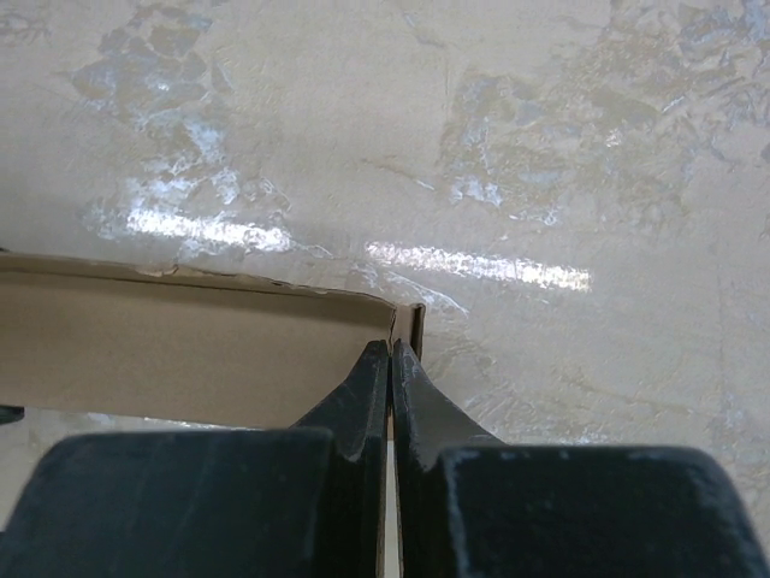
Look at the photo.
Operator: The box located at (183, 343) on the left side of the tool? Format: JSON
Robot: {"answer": true}
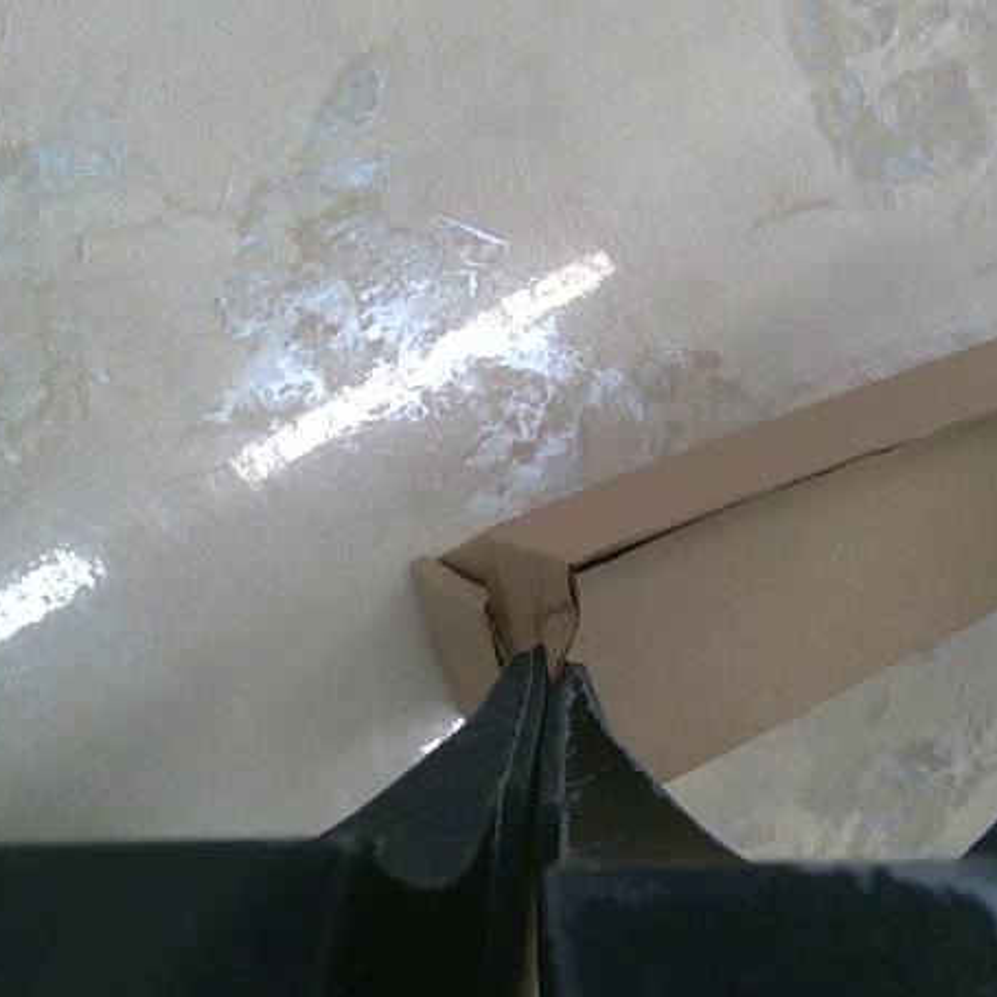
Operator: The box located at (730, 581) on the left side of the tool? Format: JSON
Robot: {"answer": false}
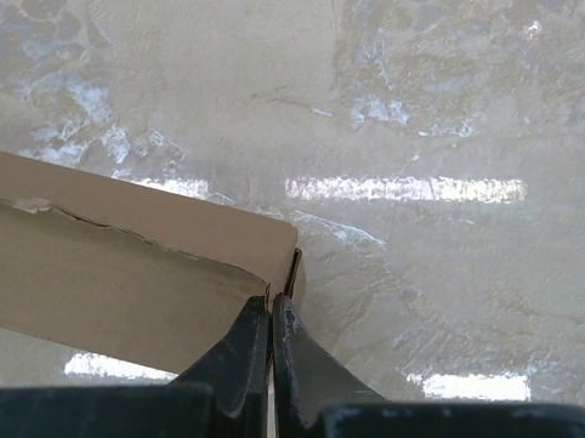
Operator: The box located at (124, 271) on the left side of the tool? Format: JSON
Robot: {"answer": true}
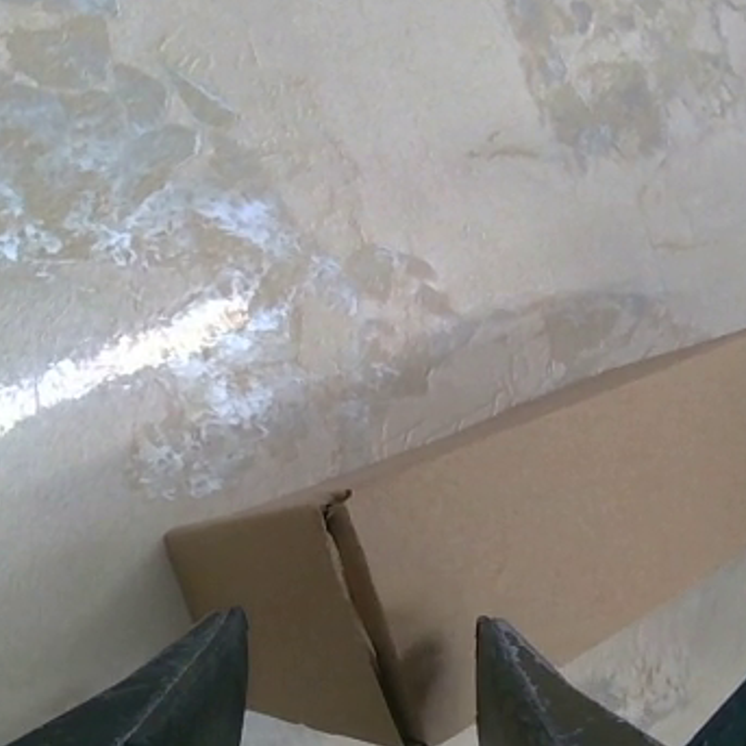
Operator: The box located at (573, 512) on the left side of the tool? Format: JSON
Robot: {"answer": false}
